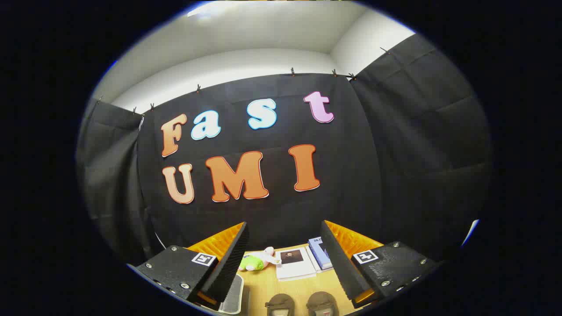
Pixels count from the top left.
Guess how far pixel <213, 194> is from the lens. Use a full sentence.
The depth of pixel <213, 194> is 80.5 centimeters.

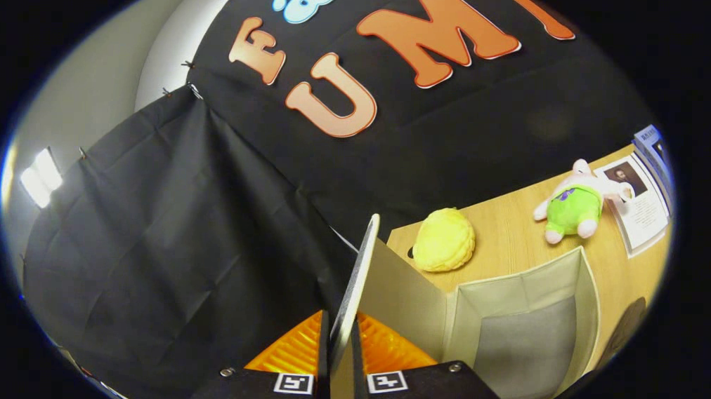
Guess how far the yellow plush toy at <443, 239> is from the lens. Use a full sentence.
The depth of the yellow plush toy at <443, 239> is 49.0 centimeters.

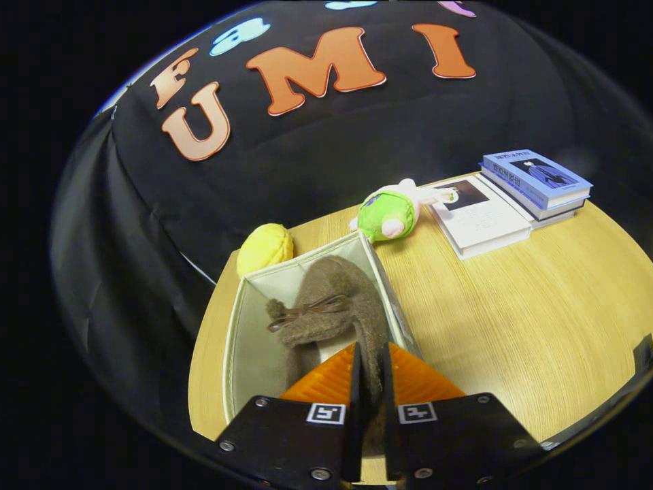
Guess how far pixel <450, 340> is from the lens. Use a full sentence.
The depth of pixel <450, 340> is 25.4 centimeters.

